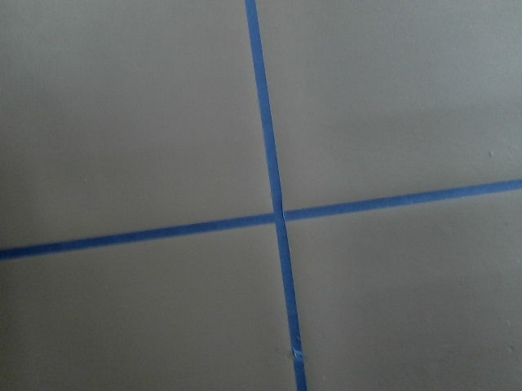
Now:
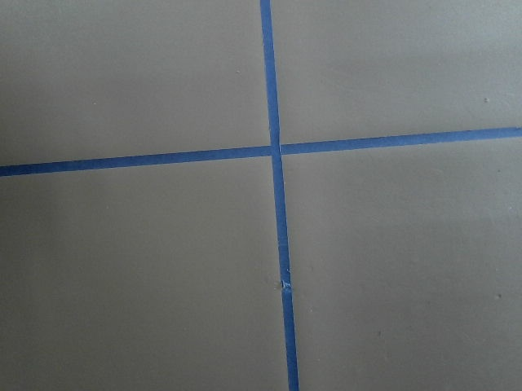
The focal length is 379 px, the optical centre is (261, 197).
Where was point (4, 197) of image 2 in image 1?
out of view
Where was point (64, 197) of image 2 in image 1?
[59, 280]
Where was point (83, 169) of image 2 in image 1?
[78, 250]
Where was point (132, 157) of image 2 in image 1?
[129, 234]
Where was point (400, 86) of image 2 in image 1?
[403, 144]
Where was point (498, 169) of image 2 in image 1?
[505, 223]
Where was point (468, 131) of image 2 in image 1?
[474, 186]
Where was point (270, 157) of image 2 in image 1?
[274, 225]
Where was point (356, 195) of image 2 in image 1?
[364, 258]
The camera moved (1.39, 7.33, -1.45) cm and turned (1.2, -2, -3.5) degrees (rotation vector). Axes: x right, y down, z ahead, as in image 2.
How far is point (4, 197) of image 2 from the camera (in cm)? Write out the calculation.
Match in image 1: out of view, so can't triangulate
Estimated depth ≈ 37.3 cm
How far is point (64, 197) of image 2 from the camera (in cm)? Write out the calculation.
Match in image 1: (59, 280)
Lens distortion: small
Corrected for the turn = (59, 280) rotated by (-1.2, 2, 3.5) degrees = (70, 275)
Shift in y = 275 - 197 = 78 px
Pixels from centre = 275 - 197 = 78 px
Depth = (focal length * move down - pixels from centre * move ahead) / shift = (379 * 7.33 - 78 * (-1.45)) / 78 = (2778.07 - (-113.1)) / 78 = 2891.17 / 78 = 37.1 cm
